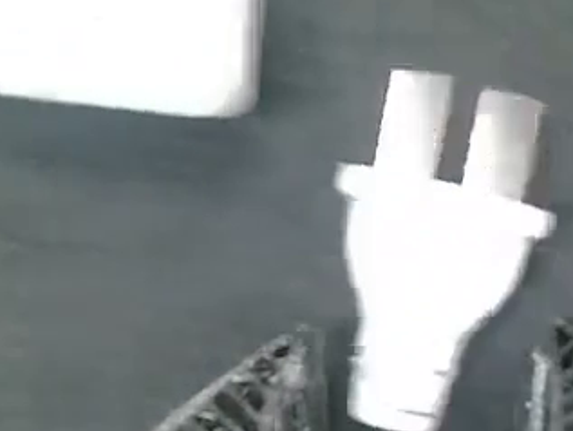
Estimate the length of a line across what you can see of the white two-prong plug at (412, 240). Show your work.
True size ≈ 3.0 cm
Opposite edges: (346, 203), (508, 295)
Size in pixels = √((508 − 346)² + (295 − 203)²) = 186 px
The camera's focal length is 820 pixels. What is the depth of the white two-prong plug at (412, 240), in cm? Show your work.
Distance from the camera = focal length × true size ÷ size in pixels = 820 × 3.0 ÷ 186 = 13.2 cm
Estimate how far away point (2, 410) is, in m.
0.128
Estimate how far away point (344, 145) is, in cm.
13.0
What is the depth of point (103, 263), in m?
0.128
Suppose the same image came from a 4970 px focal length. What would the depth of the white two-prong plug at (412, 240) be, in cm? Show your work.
Distance from the camera = focal length × true size ÷ size in pixels = 4970 × 3.0 ÷ 186 = 80.2 cm
